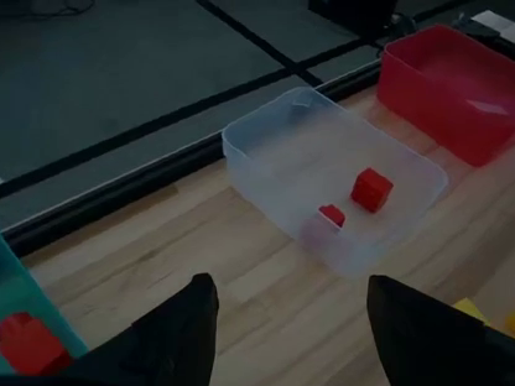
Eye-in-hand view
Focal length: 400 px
**Question:** Suppose you tipped the photo onto its side so its top edge faced right. Which of the small red plastic cube at (32, 350) or the red block at (372, 189) would sit nearer the left edge?
**Answer:** the small red plastic cube

**Question:** If a sideways scanning beam hits the small red plastic cube at (32, 350) after the red block at (372, 189), is it travelling toward the left or right?
**Answer:** left

**Question:** Were the small red plastic cube at (32, 350) swapped with the red block at (372, 189), would the small red plastic cube at (32, 350) move toward the left side of the frame?
**Answer:** no

